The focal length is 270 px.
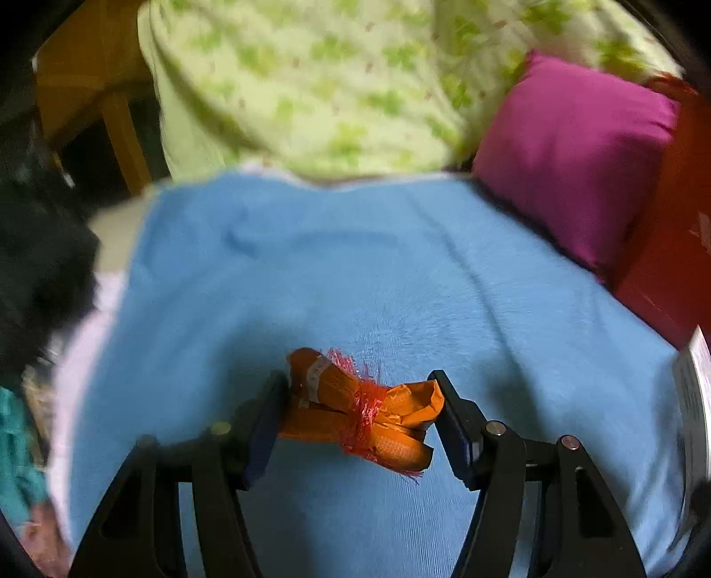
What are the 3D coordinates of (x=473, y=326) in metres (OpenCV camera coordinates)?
(0.112, 0.020, 0.241)

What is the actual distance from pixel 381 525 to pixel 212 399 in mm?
177

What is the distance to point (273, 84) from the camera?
0.516 meters

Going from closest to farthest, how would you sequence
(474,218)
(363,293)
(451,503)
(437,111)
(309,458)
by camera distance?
(451,503), (309,458), (363,293), (474,218), (437,111)

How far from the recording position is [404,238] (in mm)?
346

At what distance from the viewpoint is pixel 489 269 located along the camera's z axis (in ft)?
0.961

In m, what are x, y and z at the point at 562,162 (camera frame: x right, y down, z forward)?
(0.282, -0.194, 0.251)

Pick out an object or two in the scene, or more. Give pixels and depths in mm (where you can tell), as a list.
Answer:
- green clover quilt (311, 80): 536 mm
- crumpled orange wrapper (360, 411): 96 mm
- magenta pillow (573, 151)
- blue blanket (356, 276): 304 mm

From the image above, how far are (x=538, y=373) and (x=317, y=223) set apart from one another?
0.345 metres

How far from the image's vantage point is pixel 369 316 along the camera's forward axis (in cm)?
26.4

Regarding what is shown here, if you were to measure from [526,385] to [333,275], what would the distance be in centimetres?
23.1

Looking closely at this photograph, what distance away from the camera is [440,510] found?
141 millimetres

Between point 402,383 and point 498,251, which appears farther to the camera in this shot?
point 498,251

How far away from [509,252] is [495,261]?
37mm

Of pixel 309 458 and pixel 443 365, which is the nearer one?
pixel 309 458

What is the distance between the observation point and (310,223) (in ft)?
1.290

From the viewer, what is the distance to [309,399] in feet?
0.336

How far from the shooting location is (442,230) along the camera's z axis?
1.156ft
